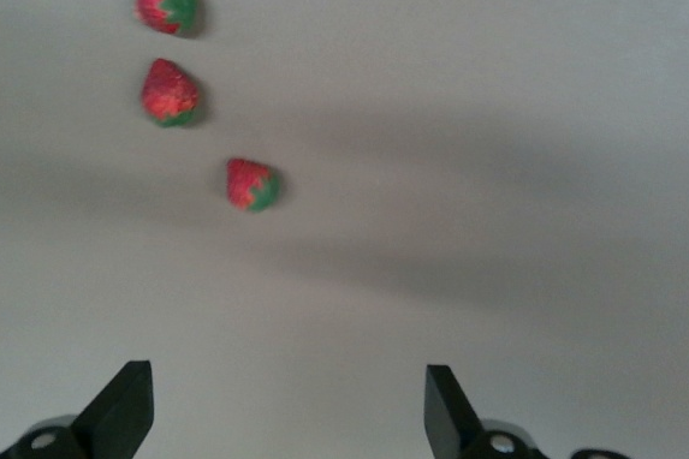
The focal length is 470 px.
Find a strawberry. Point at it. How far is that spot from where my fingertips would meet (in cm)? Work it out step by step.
Where the fingertips would meet: pixel (293, 373), depth ≈ 16.4 cm
Strawberry: pixel (170, 93), depth ≈ 26.4 cm
Forward = object depth - fingertip depth = 26.4 - 16.4 = 10.0 cm
Right of the fingertips ≈ -7.7 cm
Down from the fingertips ≈ -12.3 cm
Straight-line distance = √(forward² + right² + down²) = √(10.0² + (-7.7)² + (-12.3)²) = 17.6 cm
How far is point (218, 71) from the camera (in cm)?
28.3
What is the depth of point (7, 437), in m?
0.41
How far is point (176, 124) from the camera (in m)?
0.28
